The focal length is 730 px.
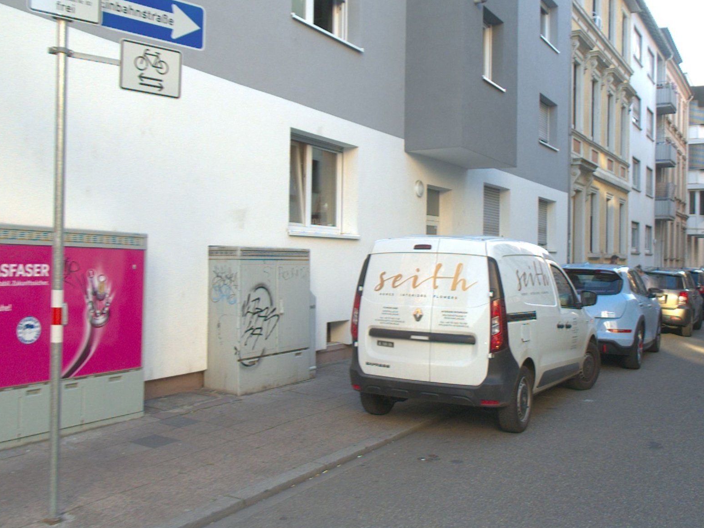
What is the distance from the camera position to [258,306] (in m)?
8.30

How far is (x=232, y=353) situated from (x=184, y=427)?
146 cm

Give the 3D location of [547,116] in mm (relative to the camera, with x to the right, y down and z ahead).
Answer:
(5601, -4016, 20716)

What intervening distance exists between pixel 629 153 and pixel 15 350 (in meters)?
29.2

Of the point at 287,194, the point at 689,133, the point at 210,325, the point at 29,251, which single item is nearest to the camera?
the point at 29,251

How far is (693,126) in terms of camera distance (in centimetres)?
4804

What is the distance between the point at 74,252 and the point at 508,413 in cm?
404

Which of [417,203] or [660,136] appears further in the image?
[660,136]

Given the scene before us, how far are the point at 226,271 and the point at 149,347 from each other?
125cm

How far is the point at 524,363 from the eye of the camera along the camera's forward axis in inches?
262

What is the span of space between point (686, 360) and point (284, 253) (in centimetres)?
739

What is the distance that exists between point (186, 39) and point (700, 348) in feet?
39.9

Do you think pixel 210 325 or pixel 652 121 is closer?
pixel 210 325

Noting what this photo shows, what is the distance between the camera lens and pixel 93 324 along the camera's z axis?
6398 millimetres

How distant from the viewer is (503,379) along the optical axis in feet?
21.1

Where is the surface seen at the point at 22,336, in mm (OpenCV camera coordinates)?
(-2573, 536, 5811)

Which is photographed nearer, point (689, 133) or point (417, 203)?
point (417, 203)

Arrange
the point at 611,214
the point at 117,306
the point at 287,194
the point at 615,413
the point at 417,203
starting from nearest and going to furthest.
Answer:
the point at 117,306, the point at 615,413, the point at 287,194, the point at 417,203, the point at 611,214

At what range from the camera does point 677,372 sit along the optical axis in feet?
34.8

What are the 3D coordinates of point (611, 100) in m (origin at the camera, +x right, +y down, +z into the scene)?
(9.97, -5.99, 27.69)

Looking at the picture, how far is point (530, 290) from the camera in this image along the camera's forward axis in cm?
704

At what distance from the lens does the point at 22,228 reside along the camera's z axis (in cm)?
576

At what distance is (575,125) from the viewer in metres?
23.5
